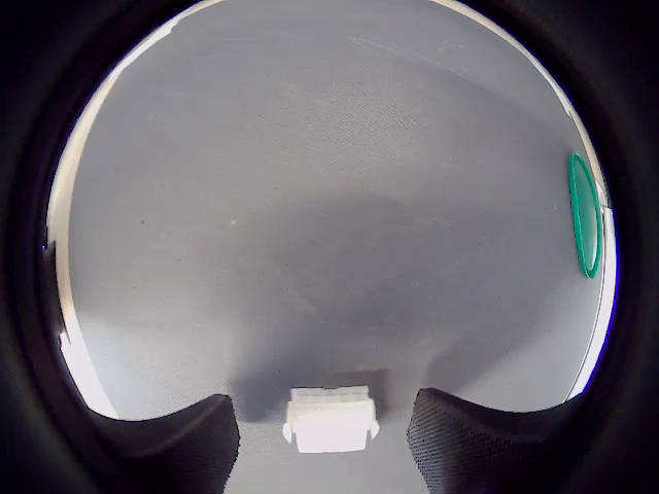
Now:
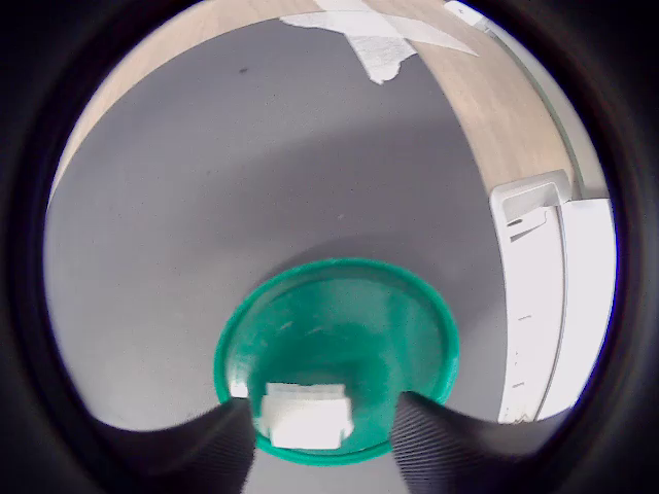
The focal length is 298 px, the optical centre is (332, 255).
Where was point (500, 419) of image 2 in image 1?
[596, 315]
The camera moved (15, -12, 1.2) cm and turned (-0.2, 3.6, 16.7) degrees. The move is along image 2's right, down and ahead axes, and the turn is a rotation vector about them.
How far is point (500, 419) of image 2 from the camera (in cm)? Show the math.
In image 1: (596, 315)
Lens distortion: too large to triangulate
Depth ≈ 10.9 cm
